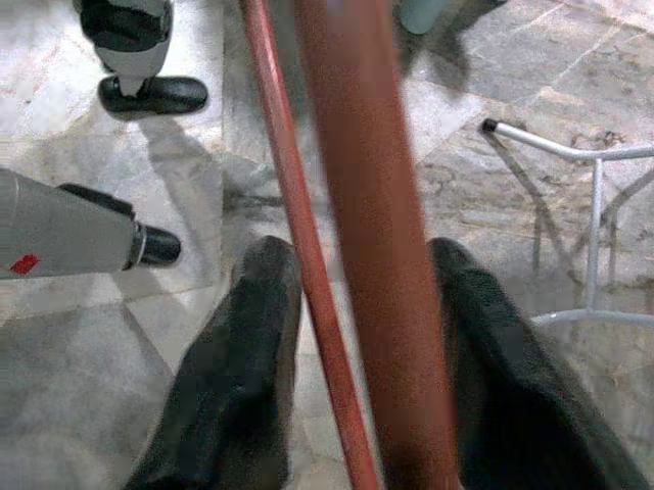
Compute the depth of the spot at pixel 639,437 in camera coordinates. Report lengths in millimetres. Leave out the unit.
1017

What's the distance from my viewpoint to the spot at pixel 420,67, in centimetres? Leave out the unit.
92.9

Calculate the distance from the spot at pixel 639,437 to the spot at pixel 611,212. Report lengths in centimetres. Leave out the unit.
55.5

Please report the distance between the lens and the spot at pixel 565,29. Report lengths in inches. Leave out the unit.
40.8

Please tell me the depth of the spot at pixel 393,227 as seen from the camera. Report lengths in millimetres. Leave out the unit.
62

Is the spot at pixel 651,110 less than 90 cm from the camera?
No.

